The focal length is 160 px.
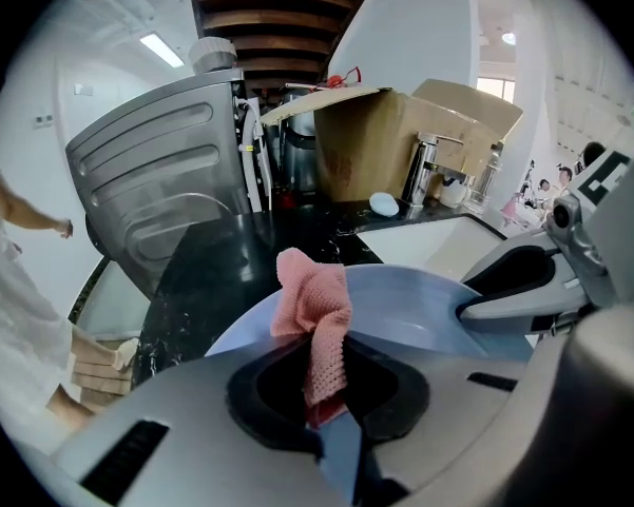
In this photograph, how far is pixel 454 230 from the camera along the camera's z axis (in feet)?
1.262

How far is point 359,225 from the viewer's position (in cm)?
26.7

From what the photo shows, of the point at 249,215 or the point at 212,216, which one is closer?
the point at 249,215

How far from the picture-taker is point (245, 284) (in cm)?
16.2

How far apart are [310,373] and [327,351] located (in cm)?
1.8

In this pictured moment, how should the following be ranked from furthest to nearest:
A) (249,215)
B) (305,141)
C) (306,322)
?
(305,141)
(249,215)
(306,322)

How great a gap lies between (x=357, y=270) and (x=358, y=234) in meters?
0.148

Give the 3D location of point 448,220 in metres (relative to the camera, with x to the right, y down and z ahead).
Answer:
(0.359, -0.091, 0.356)

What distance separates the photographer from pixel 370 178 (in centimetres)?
39.0

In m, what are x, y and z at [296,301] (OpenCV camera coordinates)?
(-0.014, 0.035, 0.110)

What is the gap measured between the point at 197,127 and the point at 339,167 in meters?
0.425

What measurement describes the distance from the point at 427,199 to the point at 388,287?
0.425m

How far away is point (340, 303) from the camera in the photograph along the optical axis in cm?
10.5

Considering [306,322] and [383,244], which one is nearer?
[306,322]

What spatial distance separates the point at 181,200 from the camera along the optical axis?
324mm

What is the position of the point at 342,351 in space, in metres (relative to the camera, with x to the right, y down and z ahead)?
(0.014, 0.054, 0.079)

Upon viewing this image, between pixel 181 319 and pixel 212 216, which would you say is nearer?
pixel 181 319

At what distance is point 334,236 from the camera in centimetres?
23.5

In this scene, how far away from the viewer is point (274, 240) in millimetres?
224

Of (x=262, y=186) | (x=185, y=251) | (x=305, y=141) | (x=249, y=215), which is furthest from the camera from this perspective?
(x=305, y=141)

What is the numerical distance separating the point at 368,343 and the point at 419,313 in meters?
0.088

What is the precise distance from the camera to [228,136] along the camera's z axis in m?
0.286

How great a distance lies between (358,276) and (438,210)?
391 millimetres
